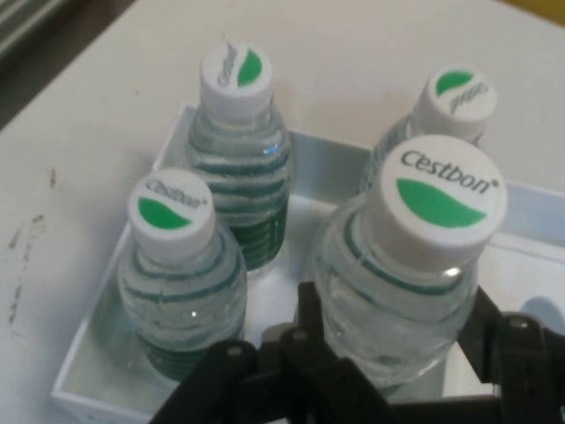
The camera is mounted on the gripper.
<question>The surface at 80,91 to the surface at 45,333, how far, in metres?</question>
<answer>Straight line: 0.210 metres.</answer>
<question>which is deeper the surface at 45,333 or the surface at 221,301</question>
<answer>The surface at 45,333 is the farther one.</answer>
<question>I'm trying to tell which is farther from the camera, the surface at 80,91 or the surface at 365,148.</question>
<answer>Farther: the surface at 80,91</answer>
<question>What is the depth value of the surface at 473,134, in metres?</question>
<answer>Depth: 0.258 metres.</answer>
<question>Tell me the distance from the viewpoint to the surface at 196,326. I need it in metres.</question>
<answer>I'd say 0.256 metres.</answer>
